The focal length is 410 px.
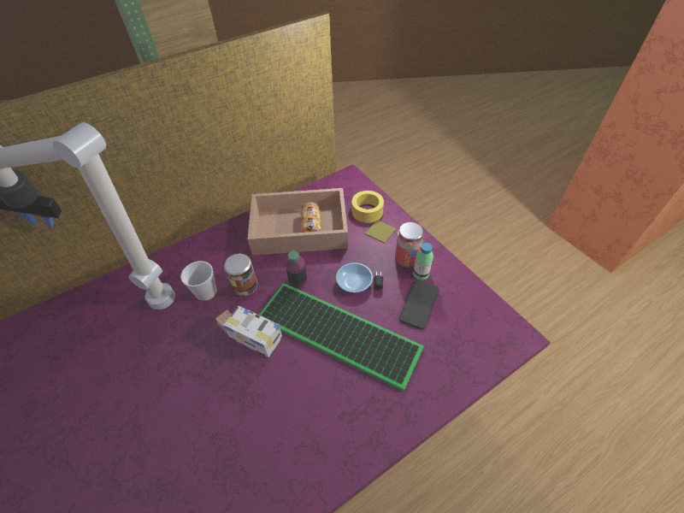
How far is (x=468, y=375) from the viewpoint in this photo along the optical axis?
1.011 m

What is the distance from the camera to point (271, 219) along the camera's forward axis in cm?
136.9

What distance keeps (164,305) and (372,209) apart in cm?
68.6

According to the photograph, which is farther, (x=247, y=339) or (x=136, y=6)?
(x=136, y=6)

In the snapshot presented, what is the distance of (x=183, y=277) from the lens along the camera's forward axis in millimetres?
1124

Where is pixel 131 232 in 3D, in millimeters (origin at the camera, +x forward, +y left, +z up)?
(931, 480, 56)

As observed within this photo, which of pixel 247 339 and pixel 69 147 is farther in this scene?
pixel 247 339

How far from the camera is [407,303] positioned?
1140 millimetres

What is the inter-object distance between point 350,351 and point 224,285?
43.4 centimetres

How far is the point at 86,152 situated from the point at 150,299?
0.518 metres

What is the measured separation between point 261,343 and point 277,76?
84.1cm

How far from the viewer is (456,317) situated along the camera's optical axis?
3.662ft

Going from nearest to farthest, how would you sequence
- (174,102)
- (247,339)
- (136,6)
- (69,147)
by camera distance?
(69,147) → (247,339) → (174,102) → (136,6)

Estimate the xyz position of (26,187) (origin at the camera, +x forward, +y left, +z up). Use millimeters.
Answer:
(1001, 774, 169)

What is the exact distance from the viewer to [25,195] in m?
1.007

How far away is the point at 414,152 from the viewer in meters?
2.659

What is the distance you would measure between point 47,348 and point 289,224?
29.61 inches

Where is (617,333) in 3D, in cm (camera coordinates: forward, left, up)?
(180.2, -121.7, -33.8)

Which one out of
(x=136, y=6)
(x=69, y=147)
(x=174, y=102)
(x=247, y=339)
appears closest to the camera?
(x=69, y=147)

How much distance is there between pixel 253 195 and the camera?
1340mm

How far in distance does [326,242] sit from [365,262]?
0.442 ft

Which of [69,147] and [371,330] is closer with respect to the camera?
[69,147]

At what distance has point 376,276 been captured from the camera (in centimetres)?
117.8
